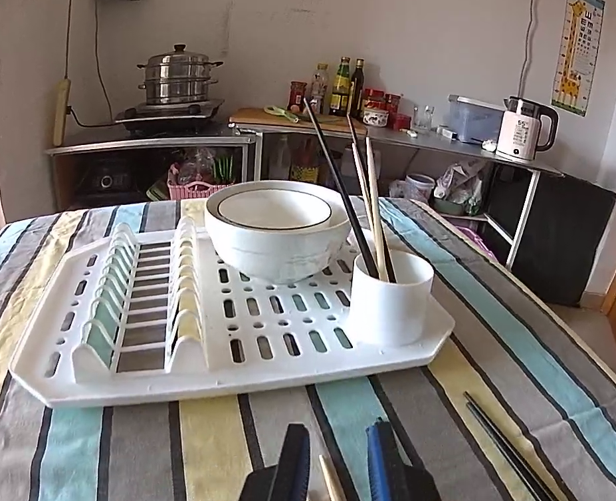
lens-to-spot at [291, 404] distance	28 cm
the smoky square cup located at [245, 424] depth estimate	Not visible
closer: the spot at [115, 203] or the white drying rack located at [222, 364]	The white drying rack located at [222, 364]
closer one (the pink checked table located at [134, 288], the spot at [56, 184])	Pink checked table not visible
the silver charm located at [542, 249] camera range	Not in view
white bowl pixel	[274, 232]
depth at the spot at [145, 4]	140 cm
